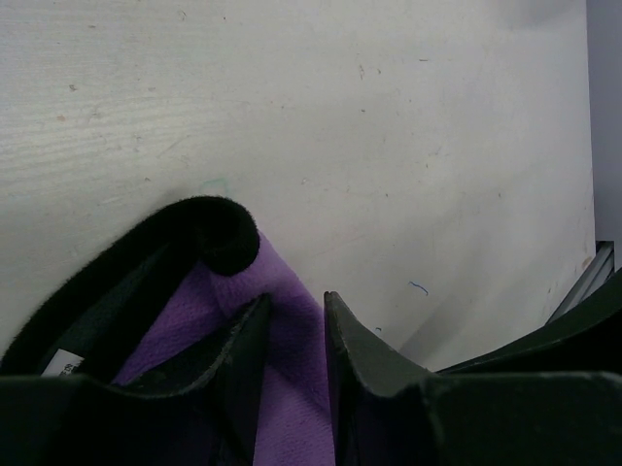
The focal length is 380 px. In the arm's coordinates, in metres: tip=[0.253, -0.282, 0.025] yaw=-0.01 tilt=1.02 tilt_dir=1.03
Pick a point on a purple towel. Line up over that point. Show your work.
Purple towel: pixel (294, 434)
Where the gripper would land: (290, 297)
Error right in the image ~ 0.005 m
Error up in the image ~ -0.059 m
Image right, in the arm's axes = (cos(yaw), sin(yaw)) = (cos(-0.01), sin(-0.01)) = (1.000, -0.010)
Image up, in the arm's axes = (-sin(yaw), cos(yaw)) = (0.010, 1.000)
Move = error right * image right + error up * image up = 0.005 * (1.000, -0.010) + (-0.059) * (0.010, 1.000) = (0.004, -0.059) m
New position = tip + move = (0.253, -0.282) + (0.004, -0.059) = (0.257, -0.341) m
Distance to move = sqrt(0.004**2 + (-0.059)**2) = 0.059 m
Lined up to begin with (within 0.02 m)? 0.059 >= 0.02, so no
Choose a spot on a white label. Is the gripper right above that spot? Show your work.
White label: pixel (65, 361)
Where the gripper would land: (290, 297)
Error right in the image ~ -0.075 m
Error up in the image ~ -0.012 m
Image right, in the arm's axes = (cos(yaw), sin(yaw)) = (cos(-0.01), sin(-0.01)) = (1.000, -0.010)
Image up, in the arm's axes = (-sin(yaw), cos(yaw)) = (0.010, 1.000)
Move = error right * image right + error up * image up = -0.075 * (1.000, -0.010) + (-0.012) * (0.010, 1.000) = (-0.075, -0.011) m
New position = tip + move = (0.253, -0.282) + (-0.075, -0.011) = (0.178, -0.293) m
Distance to move = sqrt((-0.075)**2 + (-0.011)**2) = 0.076 m
Lined up (within 0.02 m)? 0.076 >= 0.02, so no
